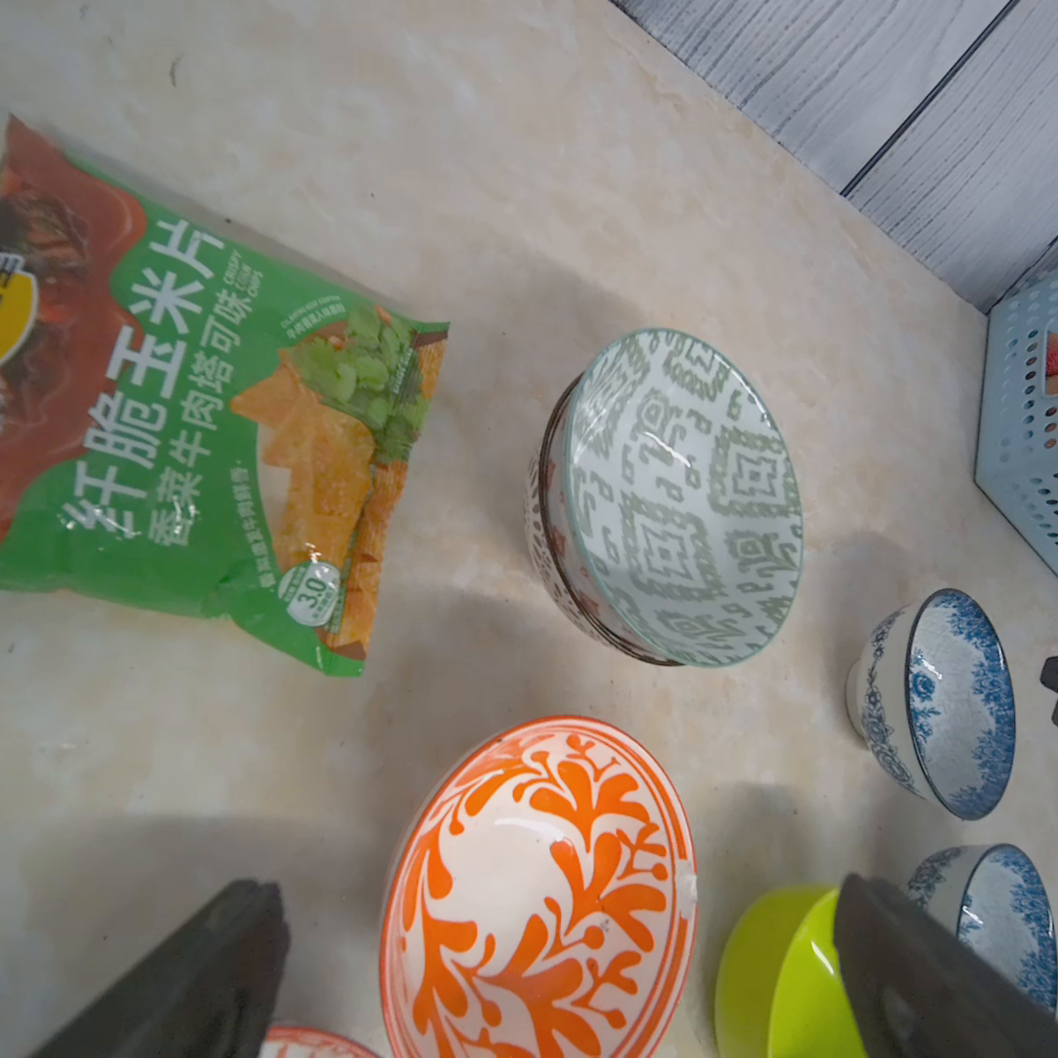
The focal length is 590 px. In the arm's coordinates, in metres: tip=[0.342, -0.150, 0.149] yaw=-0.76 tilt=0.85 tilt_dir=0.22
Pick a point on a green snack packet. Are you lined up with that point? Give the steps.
Green snack packet: pixel (122, 413)
Where the gripper would land if it went straight down: (328, 779)
Offset right in the image ≈ -0.070 m
Offset up in the image ≈ 0.097 m
Image right, in the arm's axes = (cos(yaw), sin(yaw)) = (cos(-0.76), sin(-0.76)) = (0.725, -0.689)
Image up, in the arm's axes = (-sin(yaw), cos(yaw)) = (0.689, 0.725)
Move = offset right × image right + offset up × image up = -0.070 × (0.725, -0.689) + 0.097 × (0.689, 0.725) = (0.016, 0.119) m
Target = tip + move = (0.342, -0.150) + (0.016, 0.119) = (0.358, -0.031) m
Length of the move = √(0.016² + 0.119²) = 0.120 m
Lined up (within 0.02 m)? 0.120 ≥ 0.02, so no
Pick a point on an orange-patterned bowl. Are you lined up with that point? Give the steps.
Orange-patterned bowl: pixel (540, 912)
Where the gripper would land if it went straight down: (328, 779)
Offset right in the image ≈ 0.078 m
Offset up in the image ≈ -0.049 m
Image right, in the arm's axes = (cos(yaw), sin(yaw)) = (cos(-0.76), sin(-0.76)) = (0.725, -0.689)
Image up, in the arm's axes = (-sin(yaw), cos(yaw)) = (0.689, 0.725)
Move = offset right × image right + offset up × image up = 0.078 × (0.725, -0.689) + (-0.049) × (0.689, 0.725) = (0.023, -0.089) m
Target = tip + move = (0.342, -0.150) + (0.023, -0.089) = (0.365, -0.239) m
Length of the move = √(0.023² + (-0.089)²) = 0.092 m
Lined up (within 0.02 m)? 0.092 ≥ 0.02, so no
